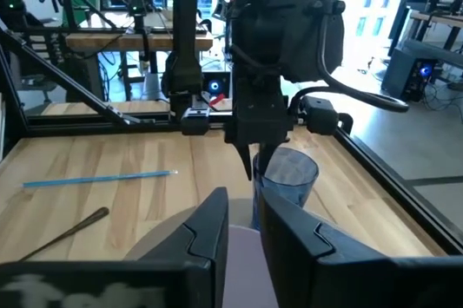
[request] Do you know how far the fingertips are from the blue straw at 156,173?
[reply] Approx. 450 mm
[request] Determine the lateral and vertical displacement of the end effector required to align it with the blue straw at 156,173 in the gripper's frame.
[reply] 136 mm to the left, 170 mm down
